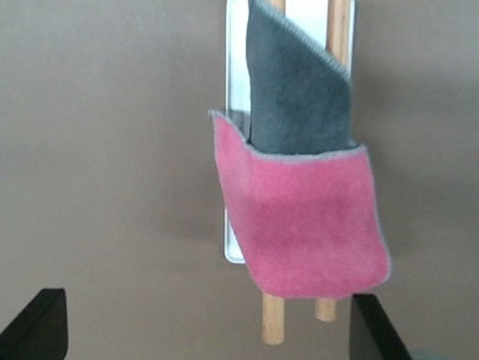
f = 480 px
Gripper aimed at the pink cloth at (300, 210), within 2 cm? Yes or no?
no
